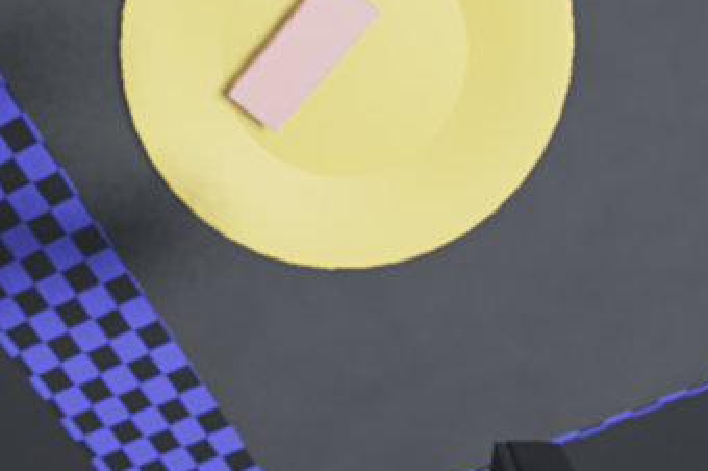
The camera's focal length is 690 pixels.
Is the block near [302, 51] within 1 centimeter of the gripper's line of approach? Answer yes or no.
No
How far would the fingers have to move in a straight line to touch the plate near [405, 84] (cm)? Number only.
31.3
Q: lateral offset of the spot at pixel [604, 355] from the end effector's fingertips. (in cm)
21.1 right
Along the gripper's pointing direction, would the block near [302, 51] lie beyond a 40 centimeters advance? Answer yes or no.
No
